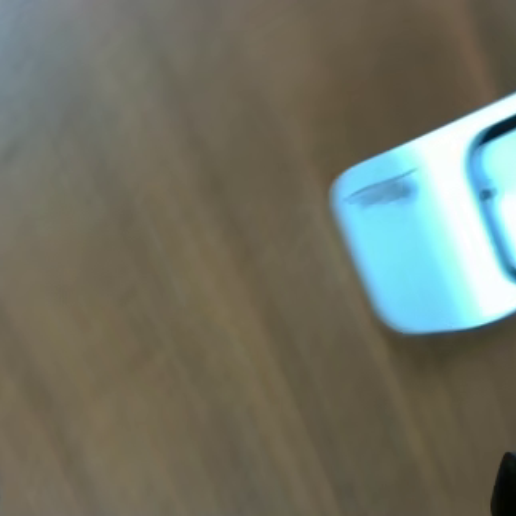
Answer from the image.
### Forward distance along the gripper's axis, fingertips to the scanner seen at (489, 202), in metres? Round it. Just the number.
0.15

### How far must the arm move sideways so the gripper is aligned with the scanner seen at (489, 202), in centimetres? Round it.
right 11

